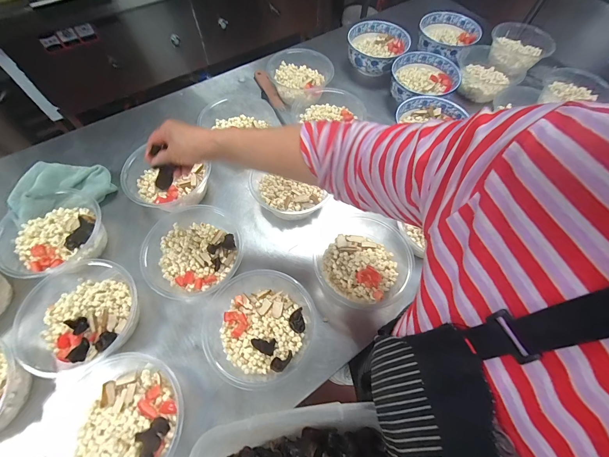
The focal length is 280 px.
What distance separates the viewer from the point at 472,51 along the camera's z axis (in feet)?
2.544

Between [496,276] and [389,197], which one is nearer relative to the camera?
[496,276]

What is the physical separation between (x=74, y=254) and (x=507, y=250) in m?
0.619

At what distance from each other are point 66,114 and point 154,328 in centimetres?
130.6

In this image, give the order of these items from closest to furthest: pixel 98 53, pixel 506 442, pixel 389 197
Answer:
1. pixel 506 442
2. pixel 389 197
3. pixel 98 53

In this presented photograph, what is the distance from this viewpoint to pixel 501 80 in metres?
0.756

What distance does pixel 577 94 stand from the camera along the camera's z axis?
28.61 inches

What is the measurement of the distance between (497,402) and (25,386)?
1.960 feet

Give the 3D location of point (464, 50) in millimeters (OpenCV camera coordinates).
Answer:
(446, -497, 772)

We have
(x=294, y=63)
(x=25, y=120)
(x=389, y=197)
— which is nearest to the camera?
(x=389, y=197)

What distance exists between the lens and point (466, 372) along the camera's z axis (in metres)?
0.195

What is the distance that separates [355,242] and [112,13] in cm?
139.3

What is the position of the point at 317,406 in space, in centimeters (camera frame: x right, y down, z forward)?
(1.7, 22.5, 34.9)

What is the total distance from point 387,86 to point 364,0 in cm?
181.4

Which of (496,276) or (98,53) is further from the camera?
(98,53)

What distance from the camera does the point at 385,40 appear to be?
80.2cm

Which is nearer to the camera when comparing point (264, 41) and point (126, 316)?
point (126, 316)

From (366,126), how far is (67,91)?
1434 millimetres

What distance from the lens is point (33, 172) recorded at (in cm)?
57.0

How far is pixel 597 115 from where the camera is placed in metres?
0.161

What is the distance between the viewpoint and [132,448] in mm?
362

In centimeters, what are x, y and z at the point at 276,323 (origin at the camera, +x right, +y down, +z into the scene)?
(-4.5, 15.1, 44.3)

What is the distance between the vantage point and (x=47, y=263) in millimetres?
473
